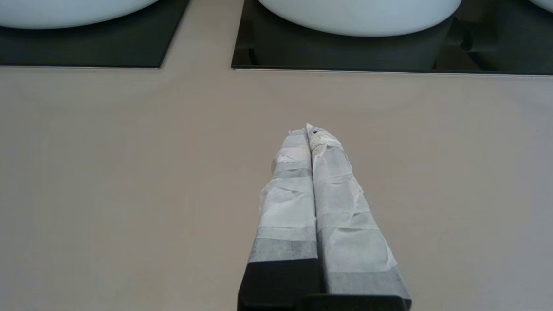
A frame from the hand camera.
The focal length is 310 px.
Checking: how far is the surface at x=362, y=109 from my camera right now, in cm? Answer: I'd say 31.2 centimetres.
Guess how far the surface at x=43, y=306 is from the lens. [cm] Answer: The camera is 20.7 centimetres from the surface at x=43, y=306.
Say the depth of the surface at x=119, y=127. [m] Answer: It's about 0.303 metres away.
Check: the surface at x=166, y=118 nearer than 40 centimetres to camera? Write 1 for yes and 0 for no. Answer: 1
